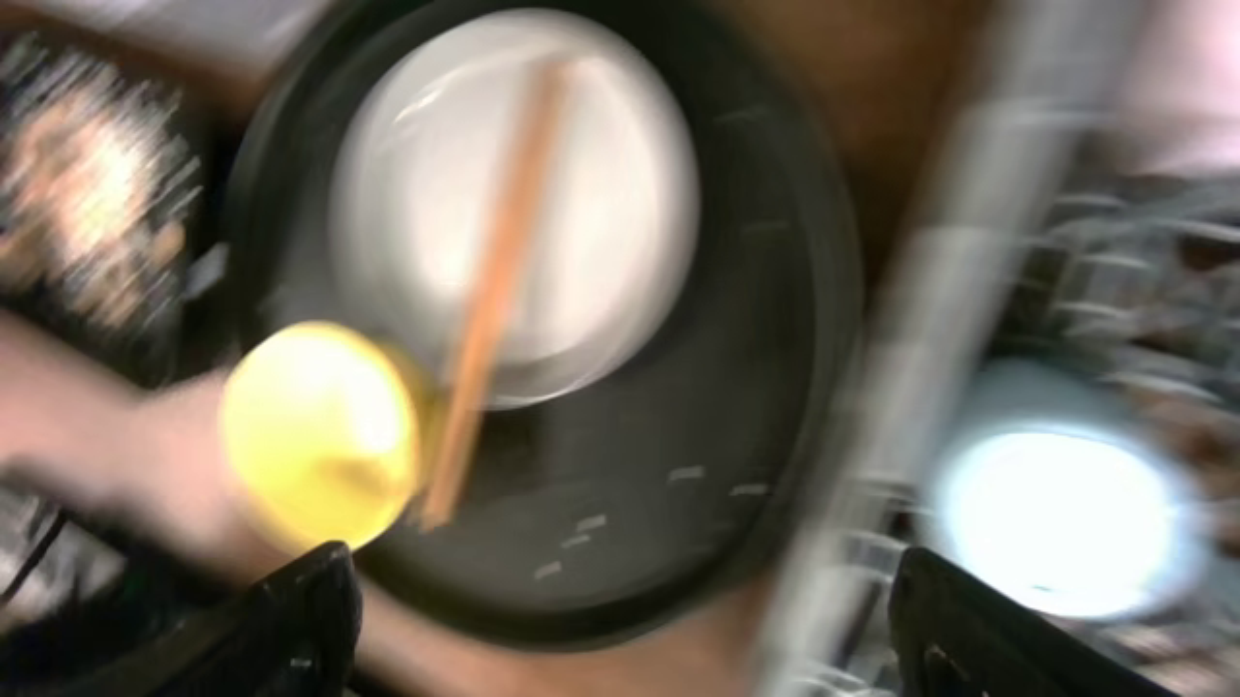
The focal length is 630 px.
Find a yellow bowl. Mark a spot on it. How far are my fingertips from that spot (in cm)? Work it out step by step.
Where the fingertips would meet: at (613, 577), depth ≈ 9.5 cm
Yellow bowl: at (316, 409), depth ≈ 36.4 cm
Forward = object depth - fingertip depth = 36.4 - 9.5 = 26.9 cm
Right of the fingertips ≈ -17.3 cm
Down from the fingertips ≈ 0.2 cm
Distance = √(forward² + right² + down²) = √(26.9² + (-17.3)² + 0.2²) = 32.0 cm
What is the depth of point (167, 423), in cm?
44.6
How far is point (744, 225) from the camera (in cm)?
28.9
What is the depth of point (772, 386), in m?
0.292
